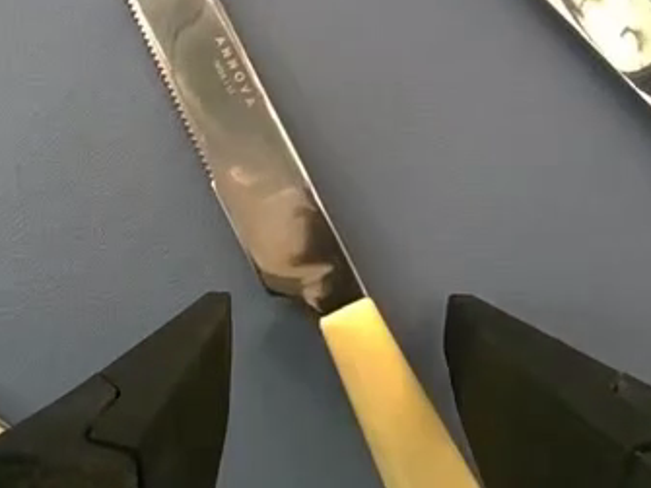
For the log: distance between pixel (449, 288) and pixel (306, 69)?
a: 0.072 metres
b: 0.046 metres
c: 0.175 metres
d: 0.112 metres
b
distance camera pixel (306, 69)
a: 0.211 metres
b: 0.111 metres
b
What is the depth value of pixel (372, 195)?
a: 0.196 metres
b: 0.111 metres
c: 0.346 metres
b
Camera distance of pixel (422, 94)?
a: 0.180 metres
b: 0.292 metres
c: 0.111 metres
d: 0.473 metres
c
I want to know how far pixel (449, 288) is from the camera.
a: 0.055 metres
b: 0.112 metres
b
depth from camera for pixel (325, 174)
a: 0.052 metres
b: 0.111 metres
b
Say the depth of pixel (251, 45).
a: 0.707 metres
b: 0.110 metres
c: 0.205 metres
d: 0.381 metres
b
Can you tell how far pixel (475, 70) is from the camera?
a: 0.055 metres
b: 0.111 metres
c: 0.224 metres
b
